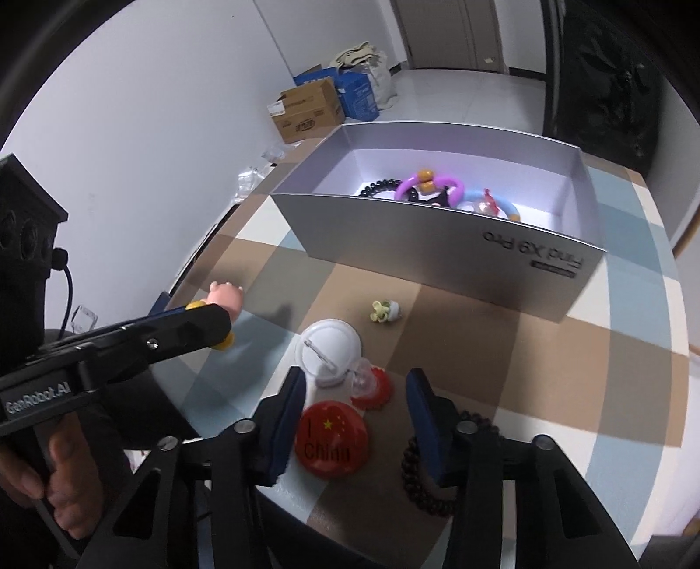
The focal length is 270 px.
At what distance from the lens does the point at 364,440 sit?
12.0 cm

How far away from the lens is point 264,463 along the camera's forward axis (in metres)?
0.063

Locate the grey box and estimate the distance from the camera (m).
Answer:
(459, 258), 0.125 m

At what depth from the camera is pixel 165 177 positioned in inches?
27.33

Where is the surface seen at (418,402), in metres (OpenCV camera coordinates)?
(0.022, 0.036, 0.092)

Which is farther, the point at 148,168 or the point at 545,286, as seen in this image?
the point at 148,168

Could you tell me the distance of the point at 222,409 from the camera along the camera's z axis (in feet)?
0.508

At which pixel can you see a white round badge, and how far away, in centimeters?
(328, 345), 15.7 centimeters

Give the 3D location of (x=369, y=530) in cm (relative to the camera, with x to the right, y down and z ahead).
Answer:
(0.6, 11.1, 9.8)

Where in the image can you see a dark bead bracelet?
(422,475)

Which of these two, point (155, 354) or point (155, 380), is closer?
point (155, 354)

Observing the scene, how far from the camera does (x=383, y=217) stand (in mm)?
126

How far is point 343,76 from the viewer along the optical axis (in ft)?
3.147

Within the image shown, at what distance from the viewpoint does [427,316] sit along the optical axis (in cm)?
15.1

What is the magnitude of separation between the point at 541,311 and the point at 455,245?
0.207 feet

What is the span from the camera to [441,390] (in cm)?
12.7

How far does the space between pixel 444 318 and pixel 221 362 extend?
0.153 m

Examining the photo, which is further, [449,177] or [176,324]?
[449,177]

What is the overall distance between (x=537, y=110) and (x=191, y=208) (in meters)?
1.795

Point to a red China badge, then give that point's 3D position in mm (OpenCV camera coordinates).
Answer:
(331, 437), at (-13, 67, 123)

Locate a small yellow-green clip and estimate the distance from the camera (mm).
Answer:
(383, 310), 153 mm

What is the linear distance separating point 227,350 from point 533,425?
19.8 centimetres
